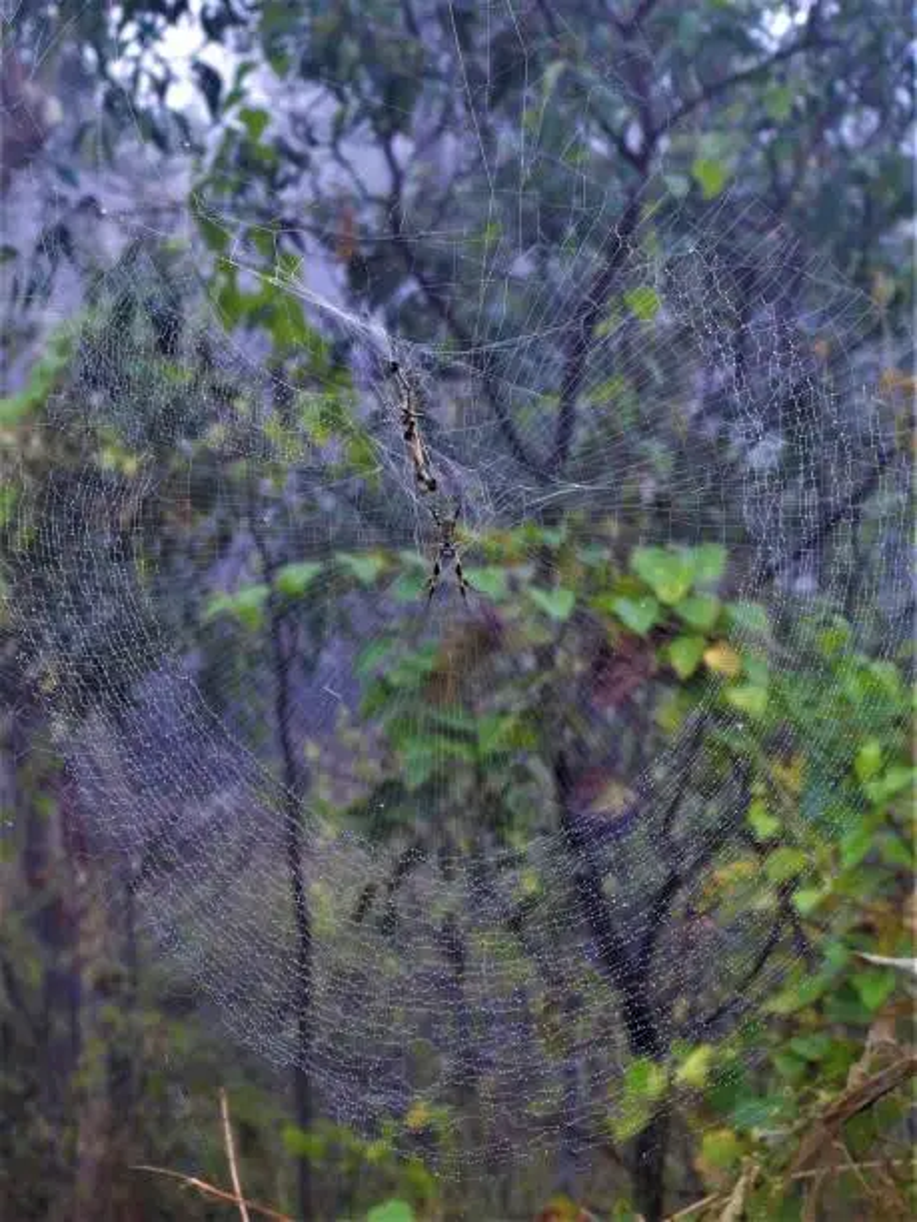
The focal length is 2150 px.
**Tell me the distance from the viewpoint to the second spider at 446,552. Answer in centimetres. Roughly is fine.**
142 centimetres

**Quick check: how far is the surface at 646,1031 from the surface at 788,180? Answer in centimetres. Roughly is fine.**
58 centimetres

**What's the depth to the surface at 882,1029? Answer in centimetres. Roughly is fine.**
140 centimetres

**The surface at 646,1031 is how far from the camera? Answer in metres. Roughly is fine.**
1.41 metres

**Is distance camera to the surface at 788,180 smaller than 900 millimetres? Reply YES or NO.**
NO

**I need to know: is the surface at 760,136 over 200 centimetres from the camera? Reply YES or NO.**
NO

